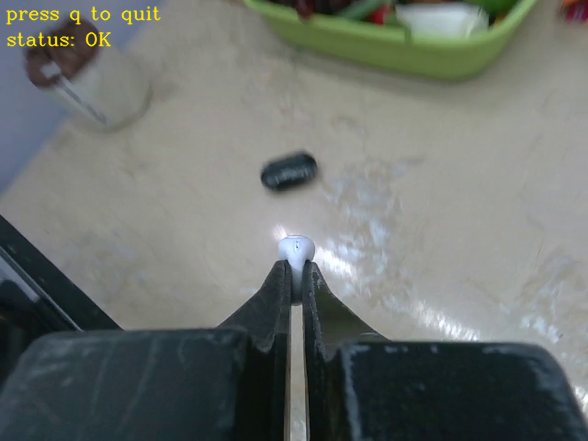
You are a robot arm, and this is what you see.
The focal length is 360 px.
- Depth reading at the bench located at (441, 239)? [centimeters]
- around 35.0 cm
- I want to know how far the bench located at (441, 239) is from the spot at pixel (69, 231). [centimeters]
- around 48.8 cm
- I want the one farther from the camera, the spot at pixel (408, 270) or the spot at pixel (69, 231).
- the spot at pixel (69, 231)
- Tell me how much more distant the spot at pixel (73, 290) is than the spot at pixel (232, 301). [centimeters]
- around 7.3 cm
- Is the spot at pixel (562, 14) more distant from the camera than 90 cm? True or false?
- false
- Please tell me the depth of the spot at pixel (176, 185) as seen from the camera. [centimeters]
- around 47.8 cm
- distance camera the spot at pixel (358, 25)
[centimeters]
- around 38.1 cm
